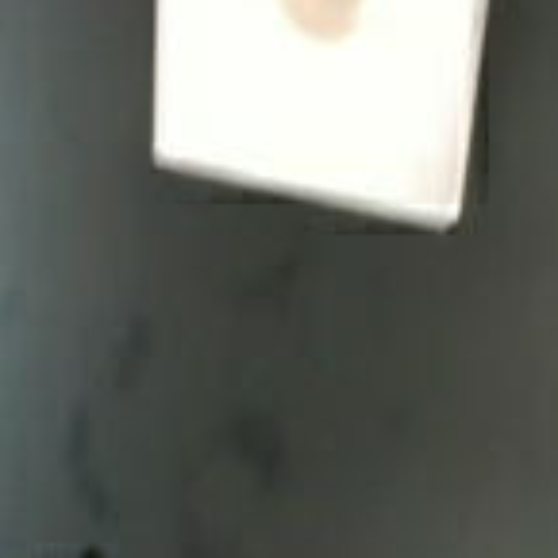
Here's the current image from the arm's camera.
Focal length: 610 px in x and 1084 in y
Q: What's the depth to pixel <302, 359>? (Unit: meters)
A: 0.190 meters.
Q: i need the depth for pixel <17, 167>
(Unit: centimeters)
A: 18.6 centimeters.
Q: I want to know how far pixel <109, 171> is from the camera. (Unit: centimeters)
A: 18.4 centimeters.
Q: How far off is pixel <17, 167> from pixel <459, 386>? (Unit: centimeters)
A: 13.8 centimeters.
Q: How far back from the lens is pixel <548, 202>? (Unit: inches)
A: 6.8 inches.
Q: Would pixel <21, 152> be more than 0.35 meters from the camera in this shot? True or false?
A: False.
